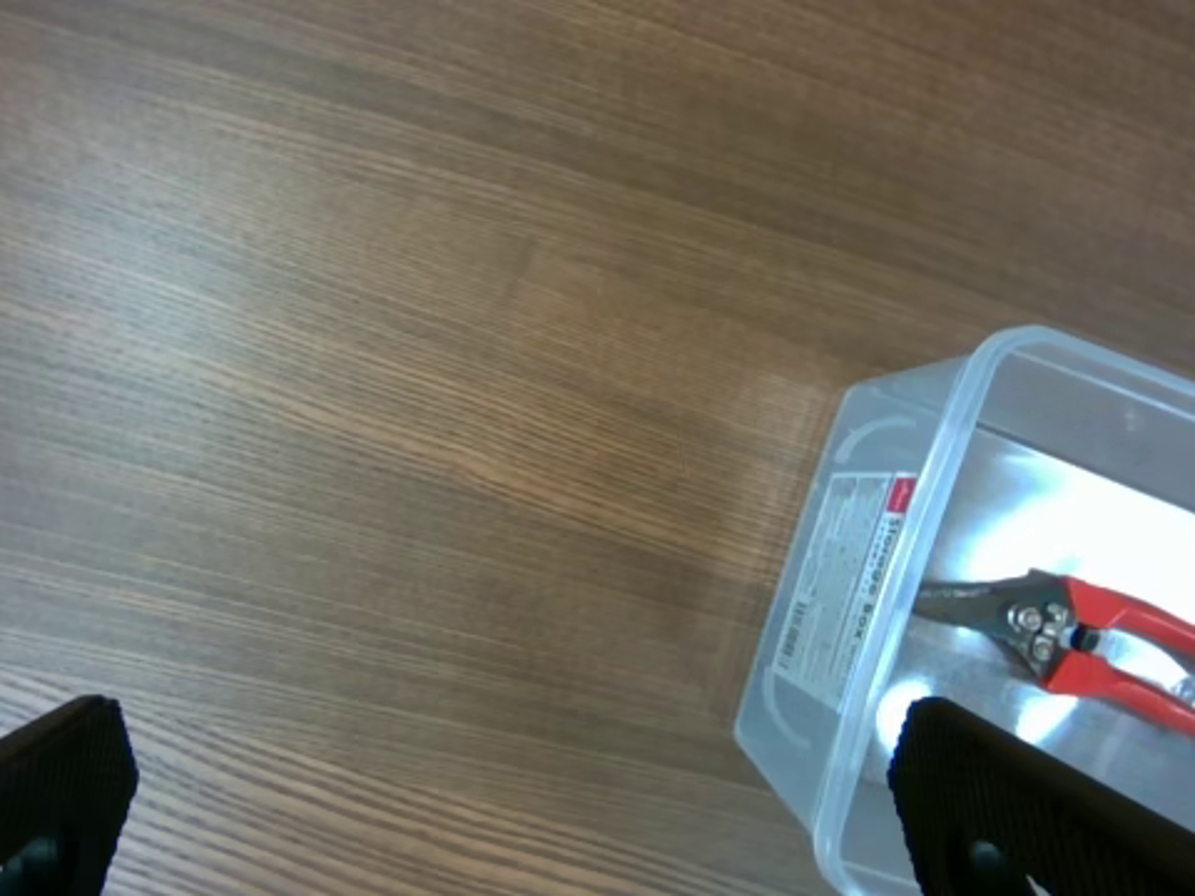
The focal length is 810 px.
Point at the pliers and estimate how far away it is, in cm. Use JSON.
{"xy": [1041, 611], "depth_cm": 34.4}
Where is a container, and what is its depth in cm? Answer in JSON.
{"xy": [1034, 456], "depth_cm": 35.5}
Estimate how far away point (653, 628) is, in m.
0.333
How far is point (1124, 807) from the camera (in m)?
0.066
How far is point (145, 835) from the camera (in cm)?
30.9
